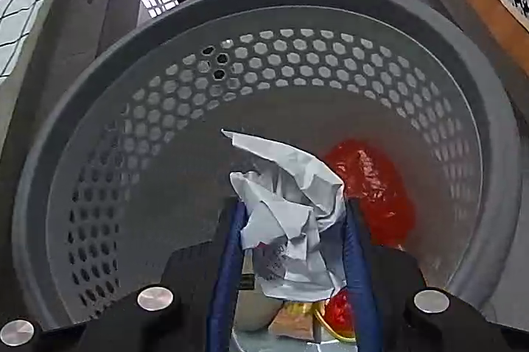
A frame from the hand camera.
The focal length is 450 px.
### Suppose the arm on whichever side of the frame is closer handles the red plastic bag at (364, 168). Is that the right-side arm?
yes

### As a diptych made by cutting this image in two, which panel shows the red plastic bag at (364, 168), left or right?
right

